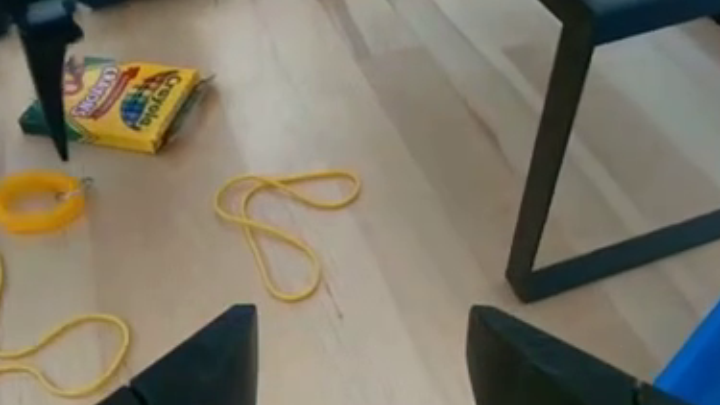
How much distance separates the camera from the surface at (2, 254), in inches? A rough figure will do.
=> The distance between the lens and the surface at (2, 254) is 13 in.
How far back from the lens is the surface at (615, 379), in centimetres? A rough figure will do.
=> The depth of the surface at (615, 379) is 8 cm.
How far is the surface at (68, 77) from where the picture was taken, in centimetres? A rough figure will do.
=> The surface at (68, 77) lies at roughly 41 cm from the camera.
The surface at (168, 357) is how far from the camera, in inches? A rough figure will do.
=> The range from the camera to the surface at (168, 357) is 3 in.
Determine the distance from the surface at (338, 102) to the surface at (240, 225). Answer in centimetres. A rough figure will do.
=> As the crow flies, the surface at (338, 102) to the surface at (240, 225) is 11 cm.
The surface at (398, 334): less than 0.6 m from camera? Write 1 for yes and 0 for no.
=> 1
